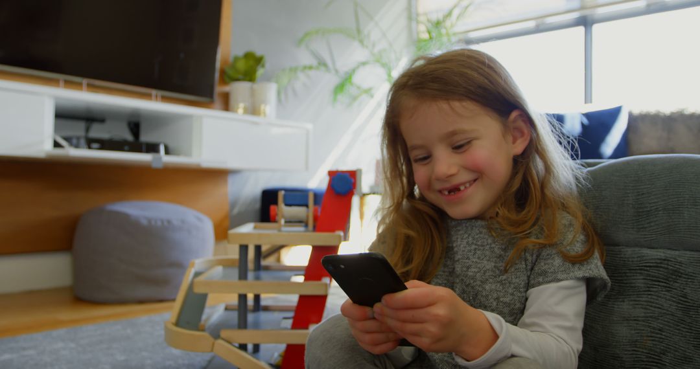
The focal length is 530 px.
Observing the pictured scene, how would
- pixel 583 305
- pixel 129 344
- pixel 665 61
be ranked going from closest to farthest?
1. pixel 583 305
2. pixel 129 344
3. pixel 665 61

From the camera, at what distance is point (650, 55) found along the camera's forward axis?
119 inches

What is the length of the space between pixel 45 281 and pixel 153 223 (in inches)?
24.2

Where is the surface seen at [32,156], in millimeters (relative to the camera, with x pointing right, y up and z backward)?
(-1094, 97, -1835)

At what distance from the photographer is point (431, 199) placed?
2.54ft

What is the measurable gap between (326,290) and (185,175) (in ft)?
5.56

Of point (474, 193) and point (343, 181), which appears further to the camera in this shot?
point (343, 181)

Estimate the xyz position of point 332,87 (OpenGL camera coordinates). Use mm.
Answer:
(-107, 607, -3322)

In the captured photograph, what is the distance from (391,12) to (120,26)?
2.01 m

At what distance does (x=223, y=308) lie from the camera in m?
1.45

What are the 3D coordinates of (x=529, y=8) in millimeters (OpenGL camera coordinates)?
(1150, 1126, -3412)

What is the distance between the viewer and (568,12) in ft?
10.6

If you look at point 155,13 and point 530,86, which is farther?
point 530,86

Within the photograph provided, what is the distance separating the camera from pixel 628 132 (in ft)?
3.82

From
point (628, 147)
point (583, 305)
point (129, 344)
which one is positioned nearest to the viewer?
point (583, 305)

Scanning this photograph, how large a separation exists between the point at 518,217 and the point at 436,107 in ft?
0.60

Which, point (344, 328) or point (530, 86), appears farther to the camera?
point (530, 86)

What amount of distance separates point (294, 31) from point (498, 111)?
2.53 m

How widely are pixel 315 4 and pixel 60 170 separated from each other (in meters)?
1.76

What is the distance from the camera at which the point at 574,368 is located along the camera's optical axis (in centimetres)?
61

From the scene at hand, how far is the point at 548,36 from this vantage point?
135 inches

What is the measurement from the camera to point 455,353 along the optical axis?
0.57 m

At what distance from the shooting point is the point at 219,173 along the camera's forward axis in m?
2.75
